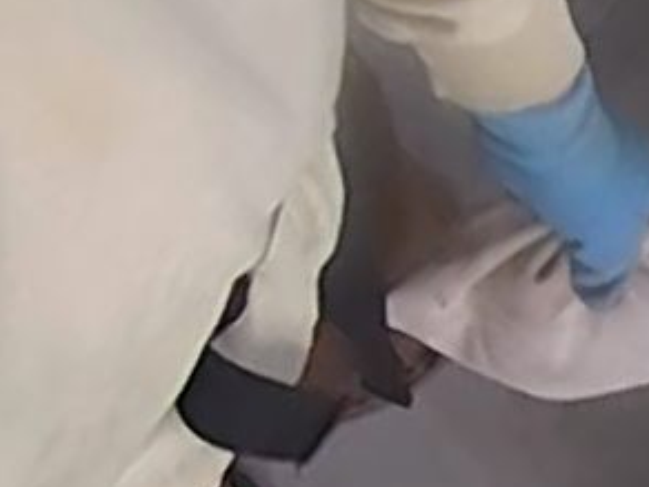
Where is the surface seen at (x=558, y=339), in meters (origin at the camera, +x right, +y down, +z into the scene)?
(0.114, 0.047, 0.696)

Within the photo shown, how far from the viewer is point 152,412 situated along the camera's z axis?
421 millimetres

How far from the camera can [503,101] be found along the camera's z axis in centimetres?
59.2

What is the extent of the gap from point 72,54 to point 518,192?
1.208 feet

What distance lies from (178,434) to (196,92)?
8.18 inches

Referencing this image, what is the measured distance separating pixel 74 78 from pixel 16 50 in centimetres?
1.6

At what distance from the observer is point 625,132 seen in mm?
635

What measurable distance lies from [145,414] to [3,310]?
4.40 inches

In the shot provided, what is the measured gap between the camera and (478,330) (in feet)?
2.33

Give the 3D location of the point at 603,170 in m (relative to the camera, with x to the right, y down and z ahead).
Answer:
(0.120, -0.032, 0.612)

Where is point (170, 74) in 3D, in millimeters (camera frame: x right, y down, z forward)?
(-33, -37, 312)

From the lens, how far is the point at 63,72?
0.964ft

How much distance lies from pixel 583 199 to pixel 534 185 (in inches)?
0.87

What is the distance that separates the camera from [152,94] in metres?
0.31

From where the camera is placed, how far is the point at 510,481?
5.003ft

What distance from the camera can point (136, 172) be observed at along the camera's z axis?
32.1cm

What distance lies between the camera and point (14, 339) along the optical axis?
322 mm
